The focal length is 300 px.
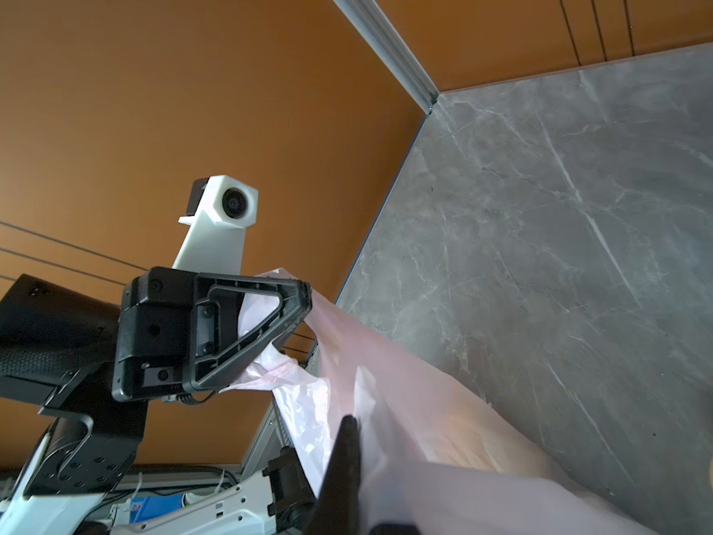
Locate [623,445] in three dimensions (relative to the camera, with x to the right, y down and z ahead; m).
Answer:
(0.272, 0.169, 0.300)

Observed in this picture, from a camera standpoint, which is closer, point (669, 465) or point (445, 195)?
point (669, 465)

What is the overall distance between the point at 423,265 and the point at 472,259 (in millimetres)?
98

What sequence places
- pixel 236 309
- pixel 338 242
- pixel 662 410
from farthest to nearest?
pixel 338 242 → pixel 662 410 → pixel 236 309

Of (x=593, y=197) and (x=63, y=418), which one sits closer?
(x=63, y=418)

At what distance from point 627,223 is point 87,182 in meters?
0.77

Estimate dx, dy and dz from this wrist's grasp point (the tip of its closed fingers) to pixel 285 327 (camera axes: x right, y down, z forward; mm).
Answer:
(-41, -18, 71)

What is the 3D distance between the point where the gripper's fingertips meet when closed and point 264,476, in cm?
45.8

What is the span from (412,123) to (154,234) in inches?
24.87

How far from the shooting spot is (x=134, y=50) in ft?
1.52

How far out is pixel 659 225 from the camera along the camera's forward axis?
1.096 ft

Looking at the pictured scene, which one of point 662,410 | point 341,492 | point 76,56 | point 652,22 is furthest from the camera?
point 76,56

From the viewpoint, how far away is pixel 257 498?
17.14 inches

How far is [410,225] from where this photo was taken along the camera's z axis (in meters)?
0.63

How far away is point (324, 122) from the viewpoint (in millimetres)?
649

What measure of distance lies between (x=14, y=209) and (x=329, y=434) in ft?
1.96

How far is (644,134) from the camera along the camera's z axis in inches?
14.74

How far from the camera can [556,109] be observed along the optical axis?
1.563ft

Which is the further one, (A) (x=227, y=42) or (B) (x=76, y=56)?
(A) (x=227, y=42)

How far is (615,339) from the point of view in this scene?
0.33 m

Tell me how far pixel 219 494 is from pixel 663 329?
582mm

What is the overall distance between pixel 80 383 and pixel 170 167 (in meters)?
0.41

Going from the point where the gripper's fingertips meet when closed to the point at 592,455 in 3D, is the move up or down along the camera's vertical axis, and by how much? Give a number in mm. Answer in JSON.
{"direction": "down", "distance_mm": 138}

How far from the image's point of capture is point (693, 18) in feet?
1.19

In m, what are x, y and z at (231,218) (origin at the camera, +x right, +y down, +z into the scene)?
(-0.093, -0.035, 0.226)

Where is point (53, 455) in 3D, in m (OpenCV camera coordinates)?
(-0.224, 0.131, 0.233)

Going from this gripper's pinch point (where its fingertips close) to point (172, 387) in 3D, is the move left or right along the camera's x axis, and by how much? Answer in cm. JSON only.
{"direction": "left", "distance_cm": 11.2}
